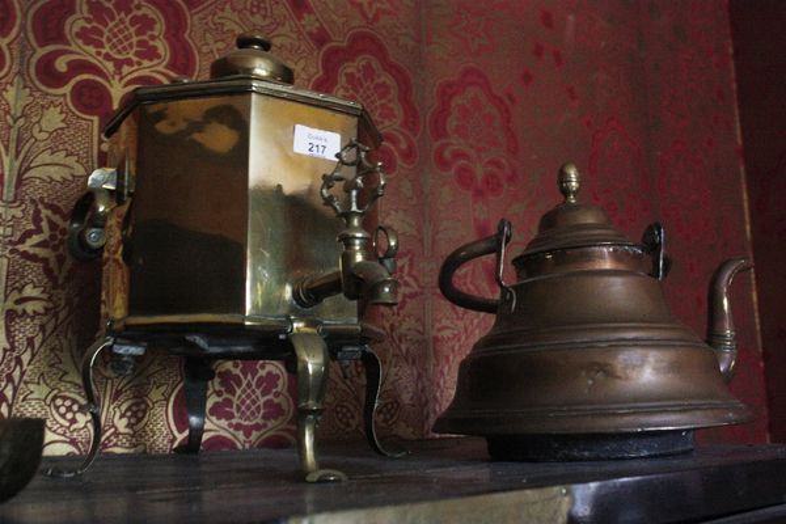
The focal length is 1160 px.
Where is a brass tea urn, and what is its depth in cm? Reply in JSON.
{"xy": [241, 235], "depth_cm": 101.7}
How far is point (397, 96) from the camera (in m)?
1.549
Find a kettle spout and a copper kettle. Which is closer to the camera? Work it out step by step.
Kettle spout: pixel (723, 315), depth ≈ 118.4 cm
Copper kettle: pixel (588, 345), depth ≈ 103.0 cm
Comparison: 103.0 < 118.4
Closer to the camera: copper kettle
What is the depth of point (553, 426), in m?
1.001
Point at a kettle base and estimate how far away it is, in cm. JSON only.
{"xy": [588, 446], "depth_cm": 102.6}
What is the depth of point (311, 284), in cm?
101.1
